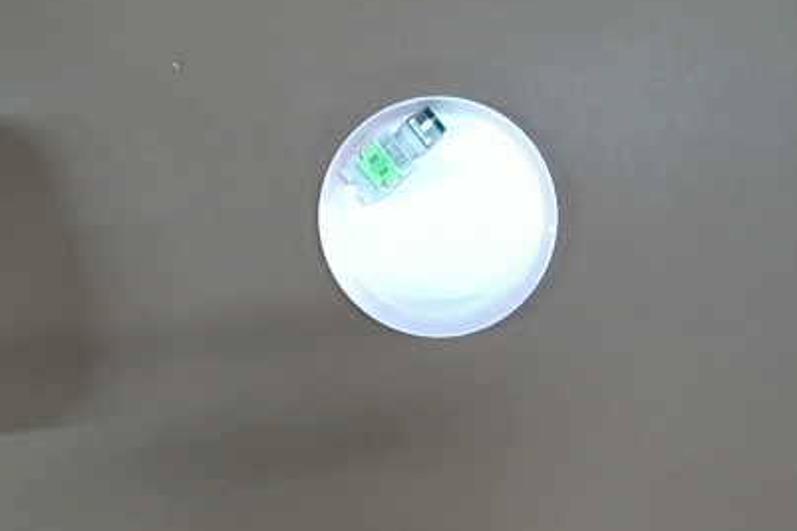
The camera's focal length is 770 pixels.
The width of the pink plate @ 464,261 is 18.5 cm.
